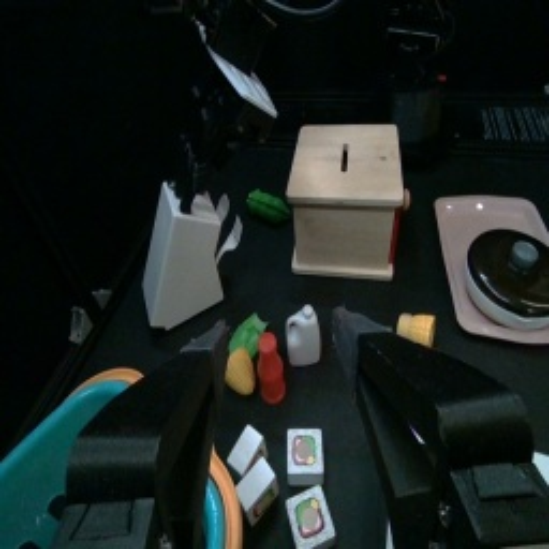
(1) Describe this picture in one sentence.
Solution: A robot gripper's dark jaws reach over a black surface holding a wooden box with a slot, a white knife block, toy food and bottles, small picture blocks, a teal container and a lidded pot on a pink tray.
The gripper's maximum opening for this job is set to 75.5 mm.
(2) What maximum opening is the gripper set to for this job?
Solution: 75.5 mm
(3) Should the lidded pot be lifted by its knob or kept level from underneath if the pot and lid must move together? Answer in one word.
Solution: Underneath
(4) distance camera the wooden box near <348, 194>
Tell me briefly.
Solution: Somewhere near 17.4 inches.
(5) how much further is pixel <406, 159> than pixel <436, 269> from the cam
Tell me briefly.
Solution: Roughly 5.5 inches.
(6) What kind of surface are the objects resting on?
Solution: They are resting on a dark, black surface.
